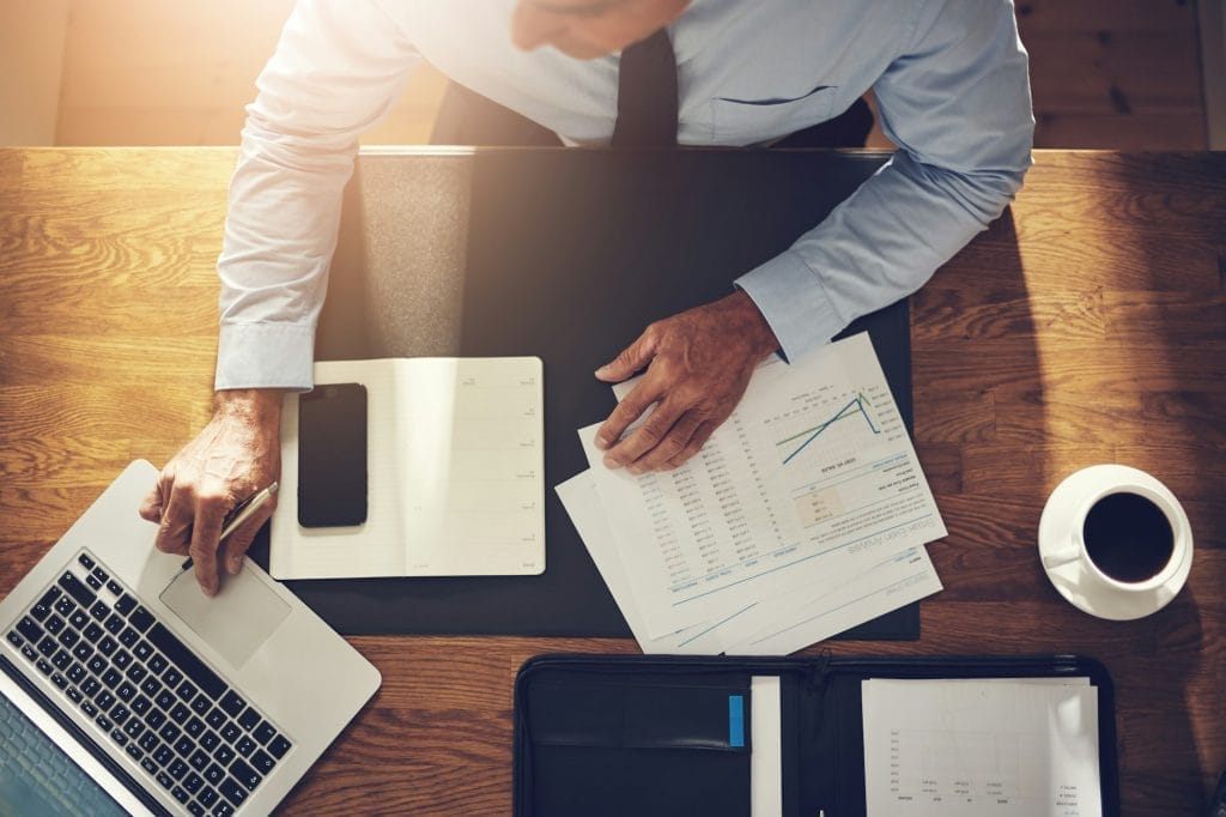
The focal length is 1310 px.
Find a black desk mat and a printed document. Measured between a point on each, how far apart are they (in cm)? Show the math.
Black desk mat: at (576, 316), depth ≈ 128.6 cm
Printed document: at (753, 615), depth ≈ 124.8 cm
Gap across the image ≈ 33.3 cm
Depth gap = 128.6 - 124.8 = 3.8 cm
Straight-line distance = √(gap across the image² + depth gap²) = √(33.3² + 3.8²) = 33.5 cm
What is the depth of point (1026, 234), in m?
1.286
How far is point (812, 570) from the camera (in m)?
1.252
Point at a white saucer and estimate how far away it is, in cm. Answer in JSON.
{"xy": [1075, 569], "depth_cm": 119.2}
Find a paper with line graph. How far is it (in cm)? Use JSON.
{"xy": [774, 494], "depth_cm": 126.3}
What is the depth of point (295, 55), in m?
1.219
